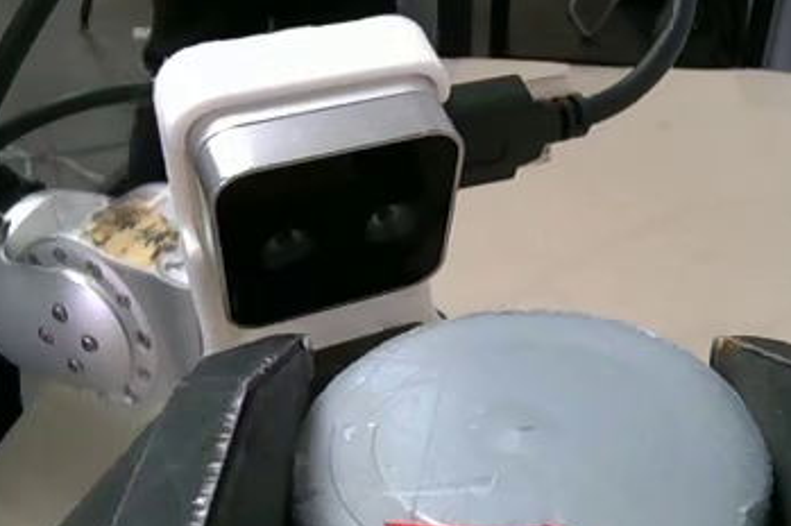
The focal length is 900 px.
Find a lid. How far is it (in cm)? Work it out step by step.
Location: (529, 486)
Edge pixels: (295, 503), (767, 503)
Apparent size = 767 - 295 = 472 px
True size: about 4.3 cm
Depth = focal length * true size / apparent size = 900 * 4.3 / 472 = 8.2 cm
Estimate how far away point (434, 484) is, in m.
0.082
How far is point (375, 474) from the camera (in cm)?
8.3
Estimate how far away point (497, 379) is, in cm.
9.4
